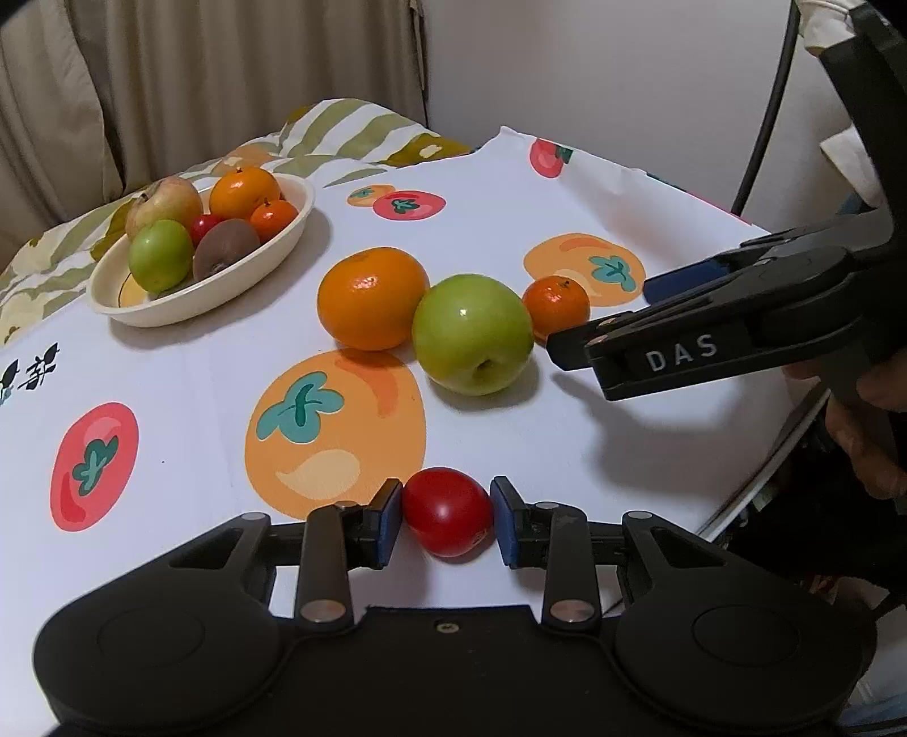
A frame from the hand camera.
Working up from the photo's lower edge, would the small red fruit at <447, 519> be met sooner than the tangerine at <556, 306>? yes
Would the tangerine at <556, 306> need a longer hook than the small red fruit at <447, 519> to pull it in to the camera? yes
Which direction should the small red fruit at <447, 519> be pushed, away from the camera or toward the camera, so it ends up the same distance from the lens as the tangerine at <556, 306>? away from the camera
